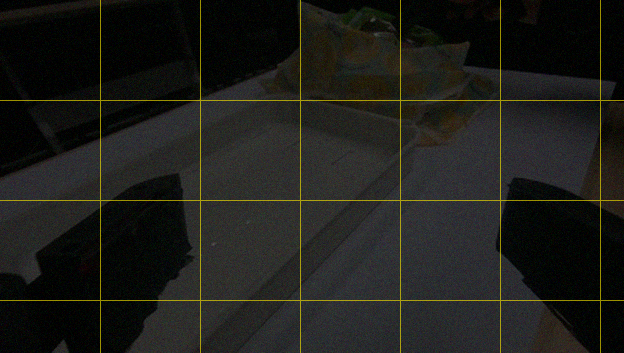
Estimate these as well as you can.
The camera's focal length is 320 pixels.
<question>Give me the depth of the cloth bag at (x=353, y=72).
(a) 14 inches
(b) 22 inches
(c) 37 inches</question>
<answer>a</answer>
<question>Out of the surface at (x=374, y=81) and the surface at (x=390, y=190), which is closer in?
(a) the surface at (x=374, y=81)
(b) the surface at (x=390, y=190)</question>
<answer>b</answer>
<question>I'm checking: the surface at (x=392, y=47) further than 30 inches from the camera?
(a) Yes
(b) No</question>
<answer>b</answer>
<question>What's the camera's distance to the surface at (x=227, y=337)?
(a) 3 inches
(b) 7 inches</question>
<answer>b</answer>
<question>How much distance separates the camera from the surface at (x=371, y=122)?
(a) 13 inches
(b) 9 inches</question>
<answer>a</answer>
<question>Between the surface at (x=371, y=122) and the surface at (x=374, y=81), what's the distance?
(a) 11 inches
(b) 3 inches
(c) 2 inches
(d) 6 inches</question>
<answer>c</answer>
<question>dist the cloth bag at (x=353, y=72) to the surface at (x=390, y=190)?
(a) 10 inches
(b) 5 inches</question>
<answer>b</answer>
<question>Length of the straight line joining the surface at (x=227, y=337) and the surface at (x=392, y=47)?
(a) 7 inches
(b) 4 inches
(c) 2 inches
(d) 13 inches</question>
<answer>d</answer>
